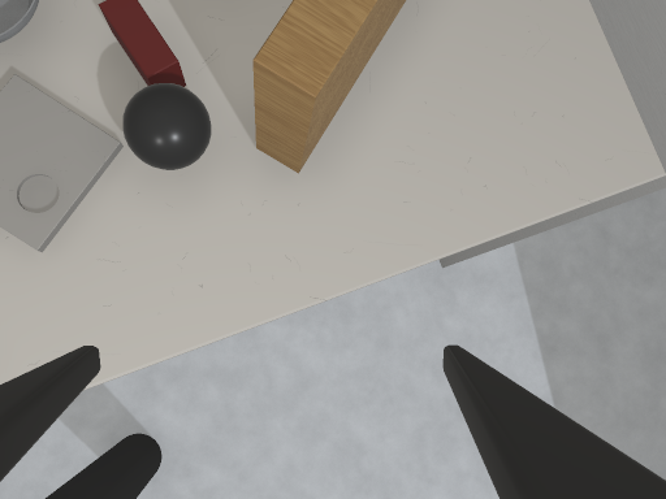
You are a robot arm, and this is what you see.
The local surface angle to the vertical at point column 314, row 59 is 90°.
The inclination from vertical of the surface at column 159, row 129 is 66°.
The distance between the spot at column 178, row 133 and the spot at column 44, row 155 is 4.1 inches.
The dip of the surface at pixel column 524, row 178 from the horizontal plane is 0°.
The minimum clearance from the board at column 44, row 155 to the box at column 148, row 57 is 1.6 inches.
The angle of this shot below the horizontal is 79°.
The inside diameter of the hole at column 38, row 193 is 1.1 inches.
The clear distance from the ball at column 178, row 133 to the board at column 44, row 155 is 0.5 inches.
